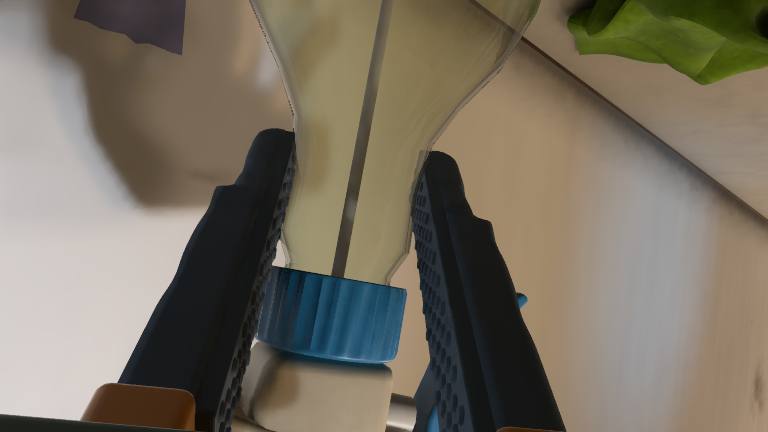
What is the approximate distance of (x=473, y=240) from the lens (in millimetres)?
124

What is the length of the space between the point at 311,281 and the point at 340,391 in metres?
0.026

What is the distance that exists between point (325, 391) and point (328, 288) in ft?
0.078

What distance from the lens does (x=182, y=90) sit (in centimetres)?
21.8

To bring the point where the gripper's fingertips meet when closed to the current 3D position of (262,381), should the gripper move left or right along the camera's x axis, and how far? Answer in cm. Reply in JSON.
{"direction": "left", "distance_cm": 1.8}

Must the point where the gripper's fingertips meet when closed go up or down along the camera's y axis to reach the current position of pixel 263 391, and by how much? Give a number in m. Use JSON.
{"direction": "down", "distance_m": 0.053}

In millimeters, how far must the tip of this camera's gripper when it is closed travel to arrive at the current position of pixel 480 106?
201

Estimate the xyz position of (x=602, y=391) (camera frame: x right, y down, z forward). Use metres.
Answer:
(0.184, 0.148, 0.479)

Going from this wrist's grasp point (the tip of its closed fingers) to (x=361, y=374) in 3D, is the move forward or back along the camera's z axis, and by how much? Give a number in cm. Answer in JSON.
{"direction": "back", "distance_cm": 3.5}

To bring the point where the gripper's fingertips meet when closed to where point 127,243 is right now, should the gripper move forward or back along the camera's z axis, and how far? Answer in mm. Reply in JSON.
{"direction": "forward", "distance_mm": 38}

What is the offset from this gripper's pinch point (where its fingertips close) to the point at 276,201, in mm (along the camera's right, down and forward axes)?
(-15, 11, -42)

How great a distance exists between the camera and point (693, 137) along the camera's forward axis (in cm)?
48.8

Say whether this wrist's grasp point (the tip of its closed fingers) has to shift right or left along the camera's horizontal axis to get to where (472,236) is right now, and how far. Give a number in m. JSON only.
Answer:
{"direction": "right", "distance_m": 0.028}

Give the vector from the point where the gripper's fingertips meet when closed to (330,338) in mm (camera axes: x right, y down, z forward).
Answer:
(-3, 41, -43)

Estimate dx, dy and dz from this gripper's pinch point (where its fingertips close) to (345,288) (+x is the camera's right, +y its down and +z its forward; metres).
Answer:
(0.000, 0.031, -0.041)

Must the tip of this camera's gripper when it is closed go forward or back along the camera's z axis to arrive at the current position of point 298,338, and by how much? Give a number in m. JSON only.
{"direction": "back", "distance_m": 0.042}

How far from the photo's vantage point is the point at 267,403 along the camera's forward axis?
12.3 centimetres

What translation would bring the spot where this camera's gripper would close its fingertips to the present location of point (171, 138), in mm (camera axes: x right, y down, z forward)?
(-72, -15, 48)

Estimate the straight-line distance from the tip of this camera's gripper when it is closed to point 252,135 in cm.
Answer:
8.8

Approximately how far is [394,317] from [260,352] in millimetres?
33
